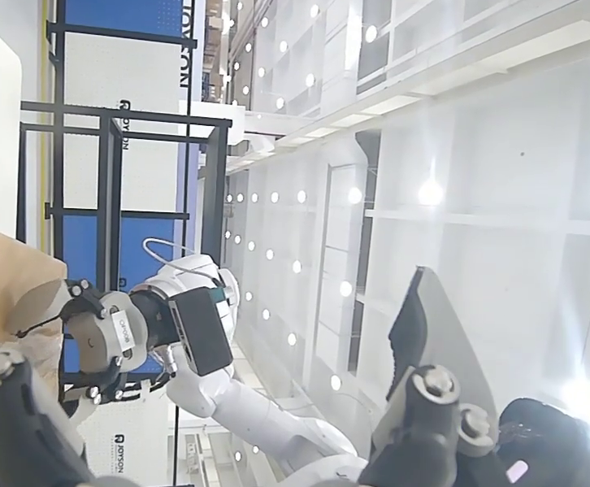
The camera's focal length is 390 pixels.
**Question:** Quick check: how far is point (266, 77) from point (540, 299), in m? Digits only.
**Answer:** 5.54

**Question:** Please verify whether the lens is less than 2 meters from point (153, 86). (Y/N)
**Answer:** N

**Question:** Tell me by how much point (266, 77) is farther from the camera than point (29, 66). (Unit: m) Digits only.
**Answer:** 4.89

